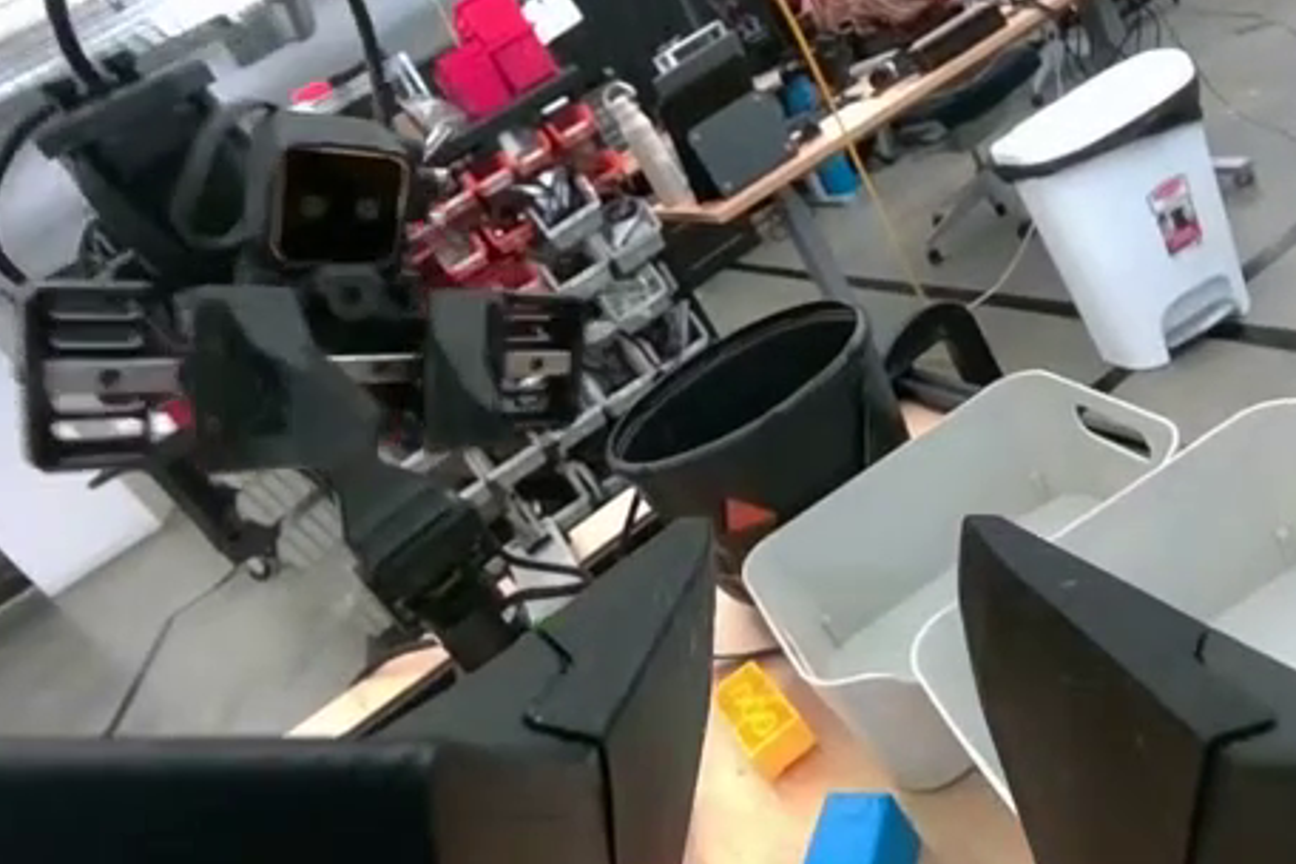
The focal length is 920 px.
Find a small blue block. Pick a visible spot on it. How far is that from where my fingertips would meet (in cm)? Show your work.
Where the fingertips would meet: pixel (834, 551), depth ≈ 10.9 cm
Small blue block: pixel (865, 839), depth ≈ 36.0 cm
Ahead = object depth - fingertip depth = 36.0 - 10.9 = 25.1 cm
Right of the fingertips ≈ 3.7 cm
Down from the fingertips ≈ 15.7 cm
Distance = √(ahead² + right² + down²) = √(25.1² + 3.7² + 15.7²) = 29.8 cm
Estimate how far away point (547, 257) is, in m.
2.200
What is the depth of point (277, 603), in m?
3.757
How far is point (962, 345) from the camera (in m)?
0.743
